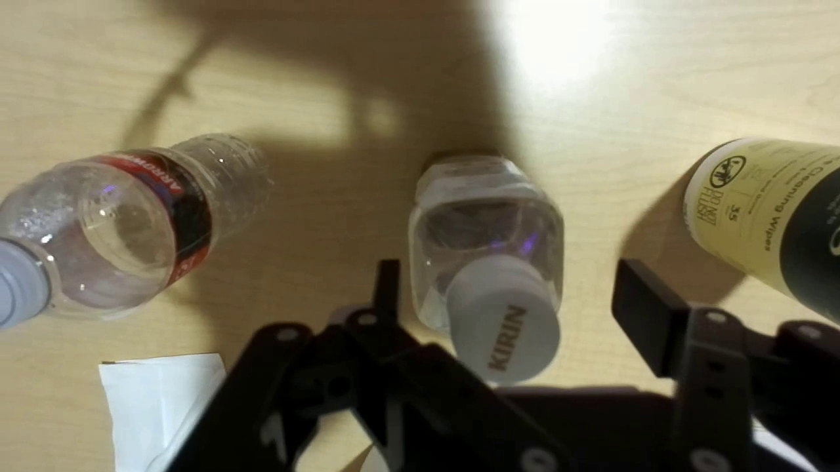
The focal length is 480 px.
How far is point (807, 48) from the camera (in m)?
0.31
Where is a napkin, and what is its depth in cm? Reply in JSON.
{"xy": [161, 387], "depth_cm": 38.2}
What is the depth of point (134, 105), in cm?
32.4
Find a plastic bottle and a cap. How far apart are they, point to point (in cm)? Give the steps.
Plastic bottle: at (115, 221), depth ~ 18.0 cm
Cap: at (24, 284), depth ~ 14.9 cm
Gap across the image ~ 2.2 cm
Depth gap = 18.0 - 14.9 = 3.1 cm
Straight-line distance = sqrt(gap across the image**2 + depth gap**2) = sqrt(2.2**2 + 3.1**2) = 3.8 cm
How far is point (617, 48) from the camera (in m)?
0.31
